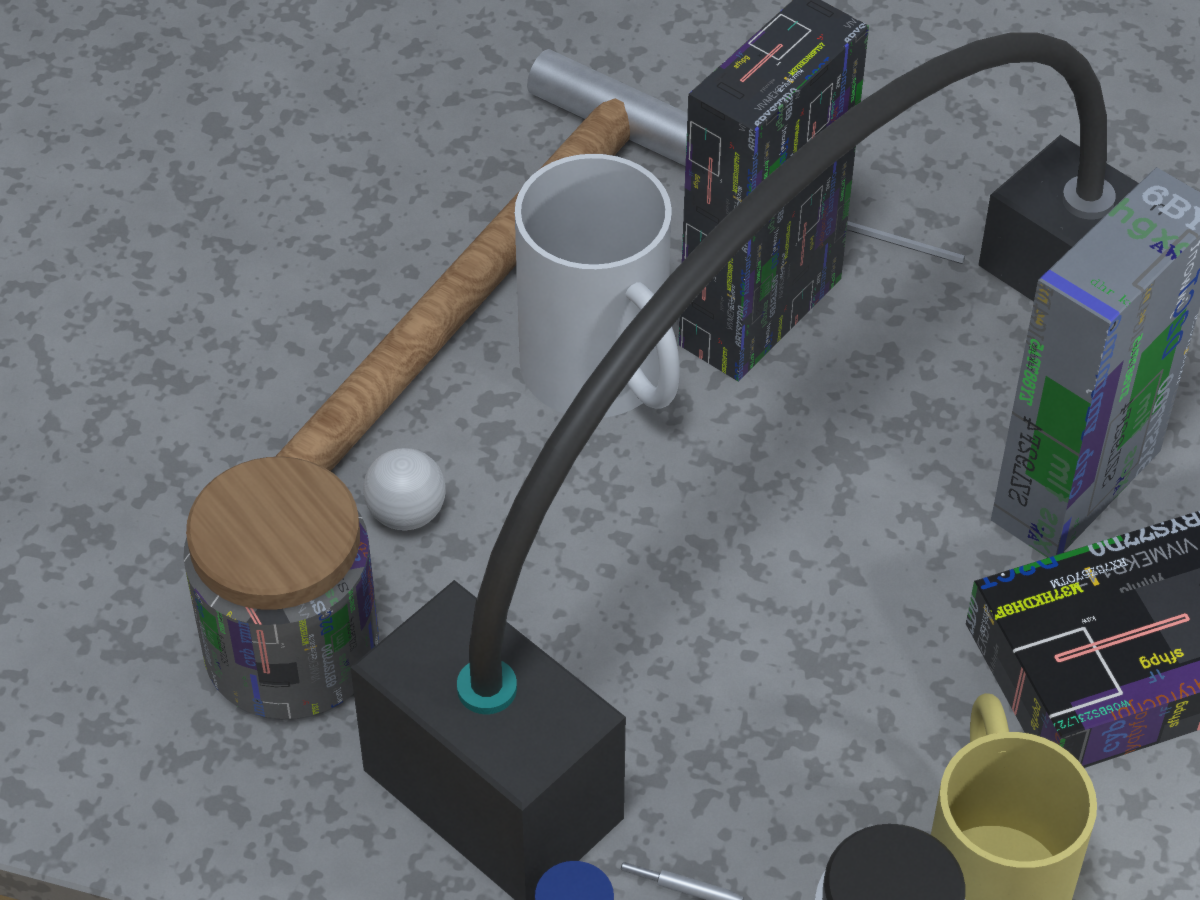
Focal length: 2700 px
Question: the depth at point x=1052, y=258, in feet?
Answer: ~4.5 feet

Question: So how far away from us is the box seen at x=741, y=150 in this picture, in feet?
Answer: ~4.1 feet

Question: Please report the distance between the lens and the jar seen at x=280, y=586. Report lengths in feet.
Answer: ~3.8 feet

